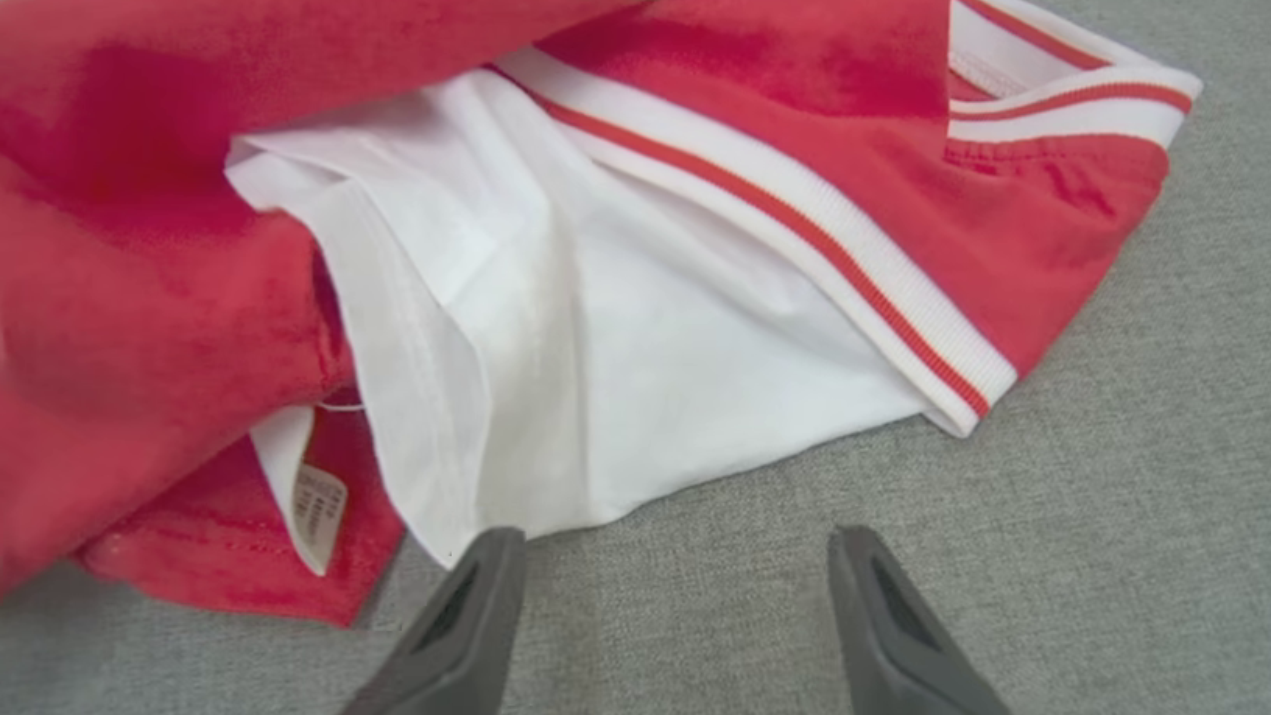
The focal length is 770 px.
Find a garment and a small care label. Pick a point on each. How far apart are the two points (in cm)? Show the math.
Garment: pixel (946, 186), depth ≈ 14.6 cm
Small care label: pixel (316, 489), depth ≈ 13.2 cm
Gap in the image plane ≈ 12.8 cm
Depth gap = 14.6 - 13.2 = 1.4 cm
Straight-line distance = √(gap in the image plane² + depth gap²) = √(12.8² + 1.4²) = 12.9 cm
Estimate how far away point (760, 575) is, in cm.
14.4
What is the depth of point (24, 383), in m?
0.12
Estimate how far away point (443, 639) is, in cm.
8.6
